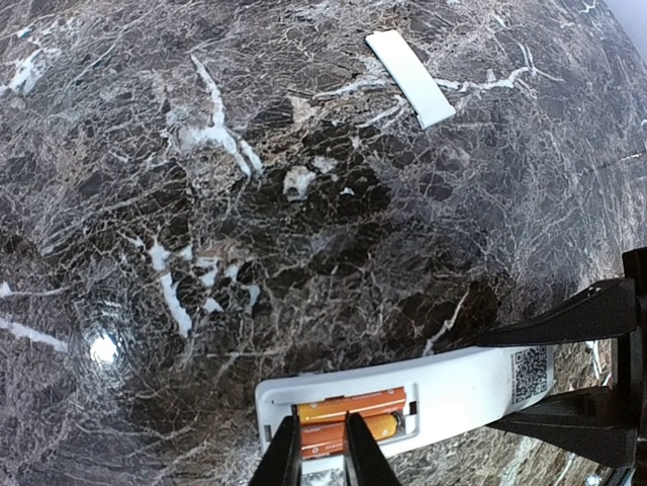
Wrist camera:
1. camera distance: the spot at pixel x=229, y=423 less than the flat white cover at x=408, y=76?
yes
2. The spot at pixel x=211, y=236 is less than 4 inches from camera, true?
no
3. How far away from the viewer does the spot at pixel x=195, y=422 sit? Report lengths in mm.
It's roughly 123 millimeters from the lens.
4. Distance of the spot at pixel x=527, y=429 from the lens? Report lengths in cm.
The spot at pixel x=527, y=429 sits about 12.1 centimeters away.
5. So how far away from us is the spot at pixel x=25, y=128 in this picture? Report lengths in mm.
Depth: 120 millimeters.
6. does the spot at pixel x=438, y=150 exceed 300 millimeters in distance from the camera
no
